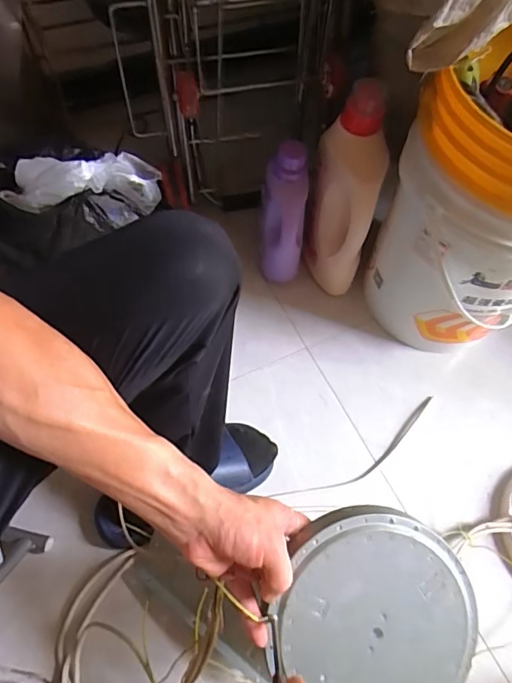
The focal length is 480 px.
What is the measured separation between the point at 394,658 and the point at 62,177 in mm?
644

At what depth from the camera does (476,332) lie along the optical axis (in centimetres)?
82.6

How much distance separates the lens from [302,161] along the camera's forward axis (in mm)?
761

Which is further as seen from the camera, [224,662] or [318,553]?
[224,662]

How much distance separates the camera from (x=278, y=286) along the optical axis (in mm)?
975

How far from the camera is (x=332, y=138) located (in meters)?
0.730

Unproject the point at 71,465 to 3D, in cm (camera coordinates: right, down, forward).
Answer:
(-14.3, 9.6, 38.0)

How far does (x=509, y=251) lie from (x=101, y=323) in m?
0.510

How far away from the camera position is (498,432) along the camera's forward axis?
0.835m

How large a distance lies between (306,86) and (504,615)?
925 millimetres

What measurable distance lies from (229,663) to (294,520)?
0.285 m

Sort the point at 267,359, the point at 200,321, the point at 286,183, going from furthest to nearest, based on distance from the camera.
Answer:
the point at 267,359 > the point at 286,183 > the point at 200,321

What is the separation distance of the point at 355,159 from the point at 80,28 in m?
0.569

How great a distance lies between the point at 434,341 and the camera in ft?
2.872

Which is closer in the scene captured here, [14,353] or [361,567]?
[14,353]

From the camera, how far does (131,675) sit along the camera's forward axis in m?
0.648

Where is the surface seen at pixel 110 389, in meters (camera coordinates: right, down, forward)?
(-0.120, 0.039, 0.400)

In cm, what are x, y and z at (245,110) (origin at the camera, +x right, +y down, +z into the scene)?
(-2.3, -48.1, 98.3)

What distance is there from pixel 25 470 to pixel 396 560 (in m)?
0.333

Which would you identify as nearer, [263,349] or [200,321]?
[200,321]

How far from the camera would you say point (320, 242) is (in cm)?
87.6

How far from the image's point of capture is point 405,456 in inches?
31.63

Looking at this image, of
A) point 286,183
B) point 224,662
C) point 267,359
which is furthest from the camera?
point 267,359
